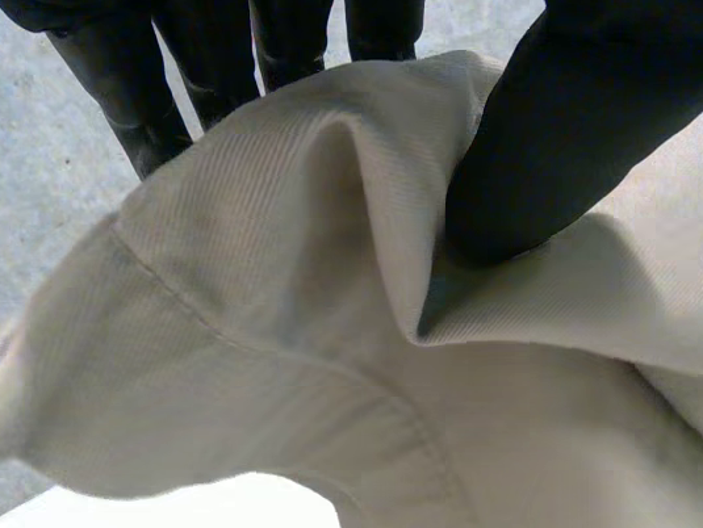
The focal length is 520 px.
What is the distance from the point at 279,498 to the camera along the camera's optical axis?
15.35 inches

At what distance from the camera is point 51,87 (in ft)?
1.810

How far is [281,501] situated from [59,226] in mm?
386

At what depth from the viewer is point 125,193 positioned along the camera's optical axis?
58.7 centimetres

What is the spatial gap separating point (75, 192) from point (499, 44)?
2.058 ft

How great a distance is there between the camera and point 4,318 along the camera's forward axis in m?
0.545

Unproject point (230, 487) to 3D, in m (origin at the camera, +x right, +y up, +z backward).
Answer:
(-0.102, -0.189, -0.428)

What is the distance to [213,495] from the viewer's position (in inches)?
16.80

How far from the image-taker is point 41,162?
1.809ft

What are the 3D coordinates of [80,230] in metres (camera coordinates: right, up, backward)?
(-0.296, 0.036, -0.570)

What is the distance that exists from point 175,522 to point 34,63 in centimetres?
47.4

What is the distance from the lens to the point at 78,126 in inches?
22.21

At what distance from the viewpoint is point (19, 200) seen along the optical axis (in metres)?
0.545

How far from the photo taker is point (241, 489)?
421 mm

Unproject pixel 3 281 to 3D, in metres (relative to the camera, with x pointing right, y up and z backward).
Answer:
(-0.365, -0.019, -0.543)
